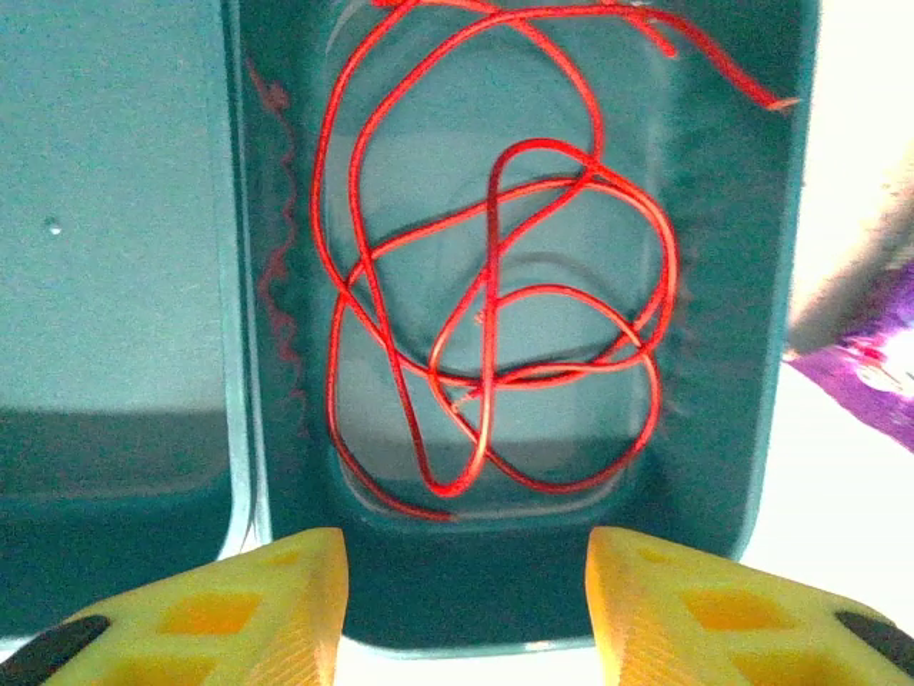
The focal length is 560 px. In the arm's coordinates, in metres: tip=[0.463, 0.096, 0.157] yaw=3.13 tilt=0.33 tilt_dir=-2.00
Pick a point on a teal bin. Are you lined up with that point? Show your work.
Teal bin: at (166, 435)
Where the gripper would land: (420, 381)
Offset right in the image ≈ -0.100 m
Offset up in the image ≈ -0.017 m
Image right, in the arm's axes = (cos(yaw), sin(yaw)) = (cos(3.13), sin(3.13)) = (-1.000, 0.012)
Image up, in the arm's axes = (-sin(yaw), cos(yaw)) = (-0.012, -1.000)
Move = offset right × image right + offset up × image up = -0.100 × (-1.000, 0.012) + (-0.017) × (-0.012, -1.000) = (0.100, 0.016) m
Target = tip + move = (0.463, 0.096) + (0.100, 0.016) = (0.563, 0.112) m
Length of the move = √(0.100² + 0.016²) = 0.101 m
Lined up (within 0.02 m)? 0.101 ≥ 0.02, so no
